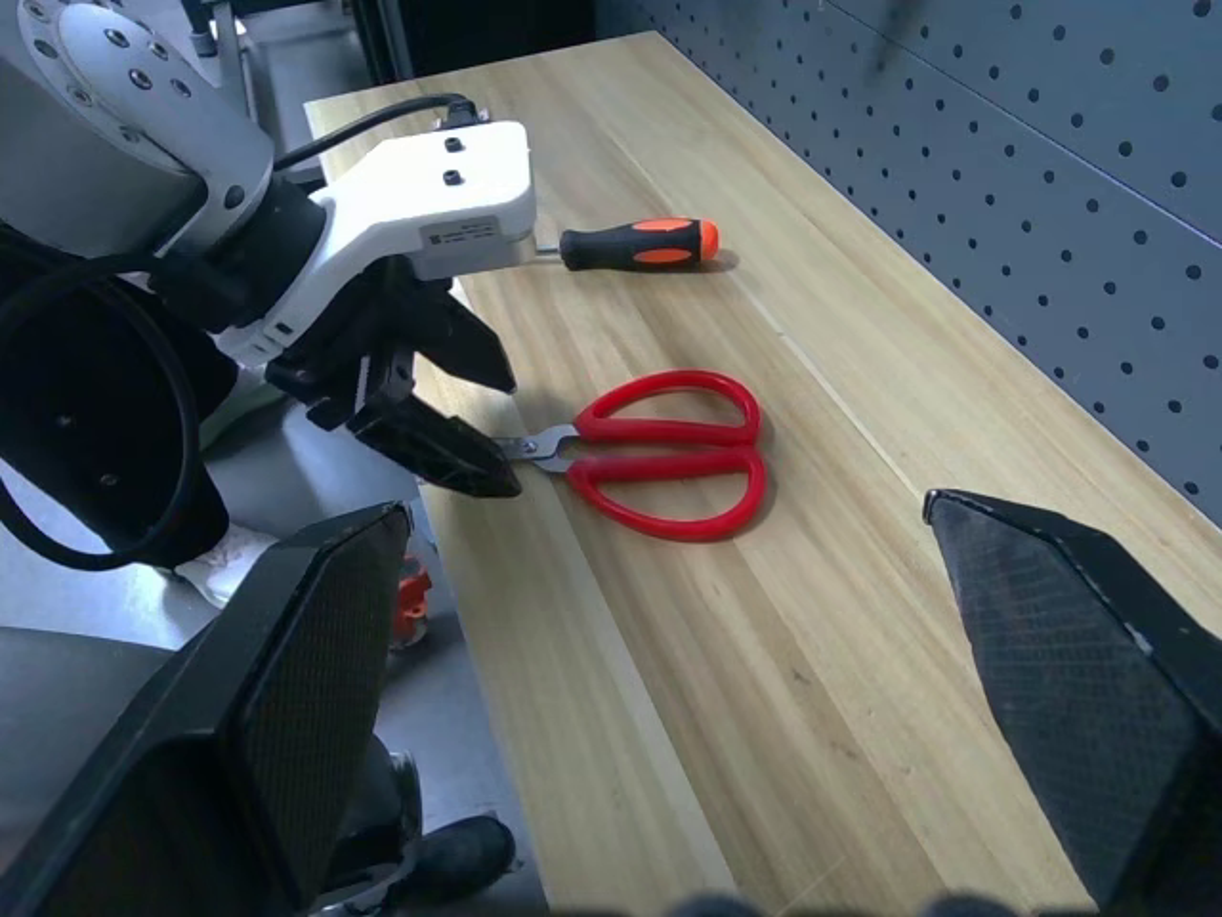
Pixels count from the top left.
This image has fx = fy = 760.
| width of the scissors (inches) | 3.6 |
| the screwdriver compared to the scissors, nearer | scissors |
